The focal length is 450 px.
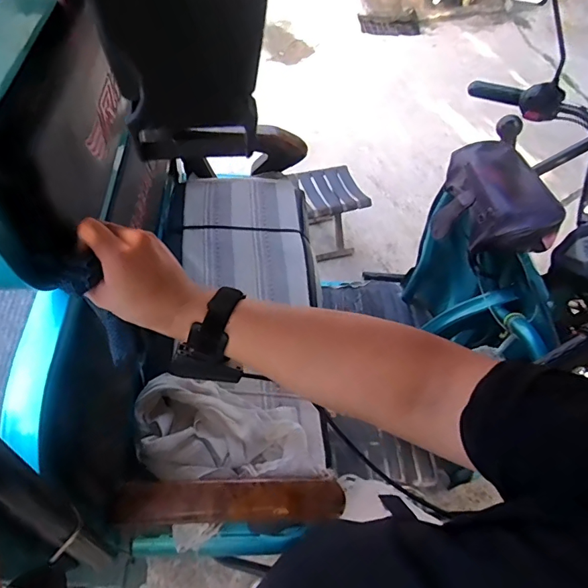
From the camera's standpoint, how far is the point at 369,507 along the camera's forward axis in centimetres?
76.7

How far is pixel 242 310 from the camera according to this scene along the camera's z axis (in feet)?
1.34

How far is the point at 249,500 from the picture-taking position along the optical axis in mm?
618

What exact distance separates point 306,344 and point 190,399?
1.346 feet

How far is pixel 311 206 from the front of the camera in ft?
5.42

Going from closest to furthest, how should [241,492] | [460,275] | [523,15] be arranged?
[241,492] → [460,275] → [523,15]

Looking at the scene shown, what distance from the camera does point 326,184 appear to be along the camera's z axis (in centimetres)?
169.9

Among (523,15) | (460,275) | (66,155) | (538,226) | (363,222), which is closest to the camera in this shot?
(66,155)

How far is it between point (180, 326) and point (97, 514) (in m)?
0.31

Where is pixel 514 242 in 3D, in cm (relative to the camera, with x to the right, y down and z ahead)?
(42.5, -10.3, 89.0)

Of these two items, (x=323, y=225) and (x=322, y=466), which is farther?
(x=323, y=225)

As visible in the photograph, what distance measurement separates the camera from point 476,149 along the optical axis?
99.0 centimetres

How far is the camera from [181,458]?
2.305 ft

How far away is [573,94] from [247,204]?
2.18m

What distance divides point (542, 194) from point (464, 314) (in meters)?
0.30

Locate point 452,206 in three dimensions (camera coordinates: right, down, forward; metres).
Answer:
(0.348, -0.195, 0.999)

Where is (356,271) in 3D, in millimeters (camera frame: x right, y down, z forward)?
(247, -94, 1823)

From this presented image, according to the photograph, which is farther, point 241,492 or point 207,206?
point 207,206

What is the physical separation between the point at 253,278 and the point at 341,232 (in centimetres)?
94.5

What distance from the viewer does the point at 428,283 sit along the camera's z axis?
4.536ft

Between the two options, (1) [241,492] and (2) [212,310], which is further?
(1) [241,492]

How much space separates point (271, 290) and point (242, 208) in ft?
0.76

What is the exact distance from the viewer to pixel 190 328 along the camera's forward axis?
0.41 meters
